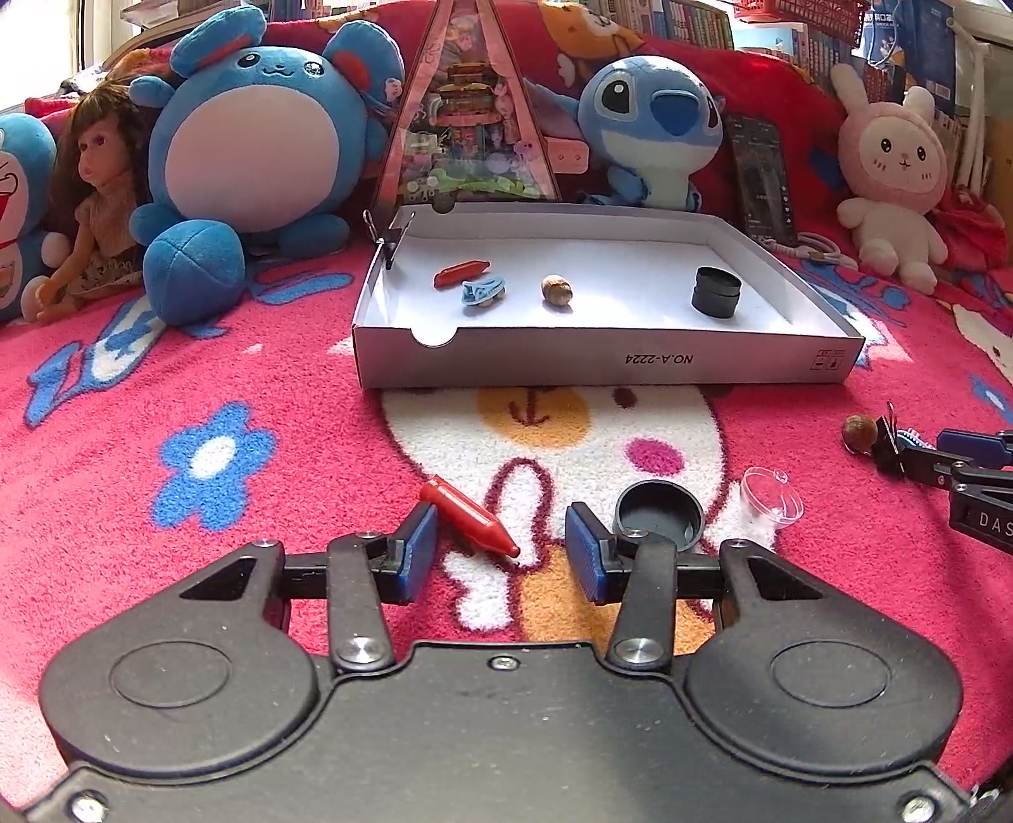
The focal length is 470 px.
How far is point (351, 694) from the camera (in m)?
0.050
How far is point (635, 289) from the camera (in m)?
0.327
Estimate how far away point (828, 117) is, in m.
0.428
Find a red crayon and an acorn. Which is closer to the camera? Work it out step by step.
Red crayon: at (473, 521), depth ≈ 15.7 cm
Acorn: at (557, 292), depth ≈ 29.0 cm
Depths: 15.7 < 29.0
Closer to the camera: red crayon
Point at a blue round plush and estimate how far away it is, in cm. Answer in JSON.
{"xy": [195, 267], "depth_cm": 25.2}
